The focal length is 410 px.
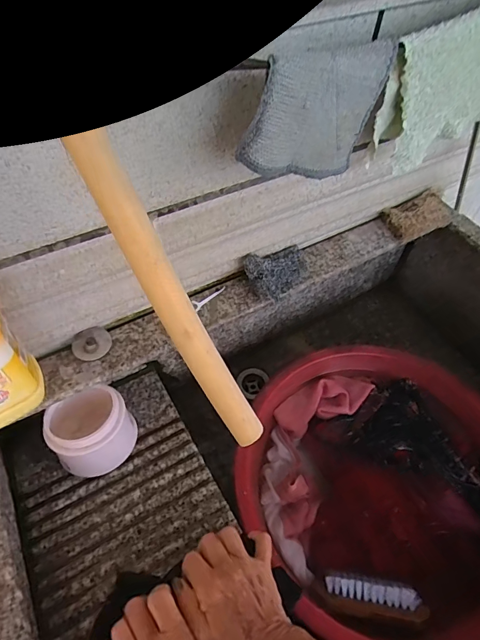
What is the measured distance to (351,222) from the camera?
63.4 centimetres

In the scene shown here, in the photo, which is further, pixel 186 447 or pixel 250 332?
pixel 250 332

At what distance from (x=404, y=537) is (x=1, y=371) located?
0.50 meters

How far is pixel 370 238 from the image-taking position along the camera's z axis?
0.64m

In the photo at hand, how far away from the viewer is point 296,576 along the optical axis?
509mm

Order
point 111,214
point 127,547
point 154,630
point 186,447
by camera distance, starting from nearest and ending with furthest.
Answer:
point 111,214, point 154,630, point 127,547, point 186,447

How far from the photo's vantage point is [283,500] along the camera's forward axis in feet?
1.83

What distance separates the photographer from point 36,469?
52.7cm

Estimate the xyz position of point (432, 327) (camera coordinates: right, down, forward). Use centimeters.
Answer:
(37.3, 1.5, 79.8)

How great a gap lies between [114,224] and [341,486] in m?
0.48

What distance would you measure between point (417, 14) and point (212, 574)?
58.6cm

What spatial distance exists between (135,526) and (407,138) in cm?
53.7

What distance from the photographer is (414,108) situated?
42.2cm

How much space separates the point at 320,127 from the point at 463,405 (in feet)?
1.44

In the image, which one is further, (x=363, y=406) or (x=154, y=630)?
(x=363, y=406)

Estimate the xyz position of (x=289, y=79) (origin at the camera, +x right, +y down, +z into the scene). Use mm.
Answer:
(39, -191, 326)

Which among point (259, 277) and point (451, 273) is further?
point (451, 273)

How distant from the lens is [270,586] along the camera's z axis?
0.40 metres

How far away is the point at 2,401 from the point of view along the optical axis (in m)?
0.41

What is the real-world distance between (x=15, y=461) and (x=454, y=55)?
0.68 metres

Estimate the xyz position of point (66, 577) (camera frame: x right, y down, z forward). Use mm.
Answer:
(-186, 277, 441)

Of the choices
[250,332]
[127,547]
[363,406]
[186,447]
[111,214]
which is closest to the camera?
[111,214]

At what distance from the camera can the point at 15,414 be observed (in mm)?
436
